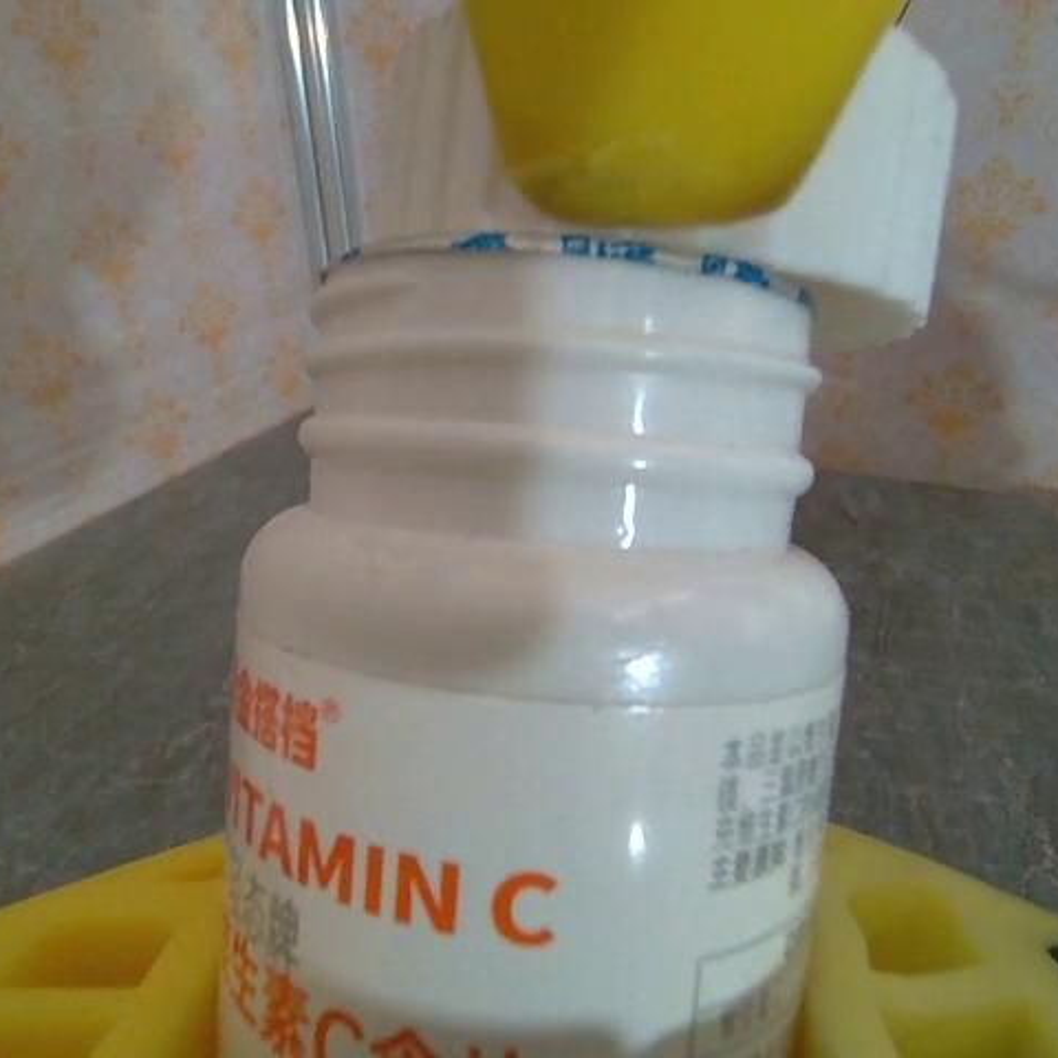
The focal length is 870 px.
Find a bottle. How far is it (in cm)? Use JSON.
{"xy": [541, 644], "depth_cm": 4.7}
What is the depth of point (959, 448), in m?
0.584
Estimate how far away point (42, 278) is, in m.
0.521
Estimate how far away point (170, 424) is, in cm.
62.6
